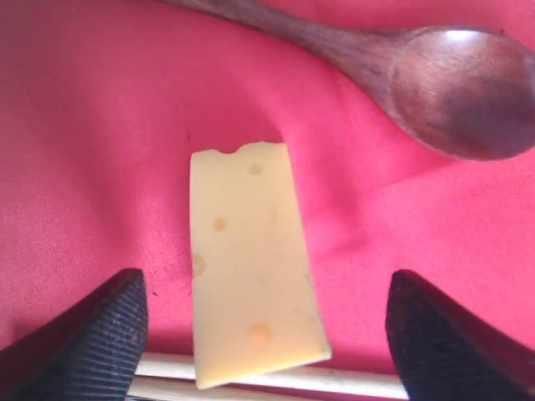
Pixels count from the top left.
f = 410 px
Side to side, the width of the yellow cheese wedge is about 30mm.
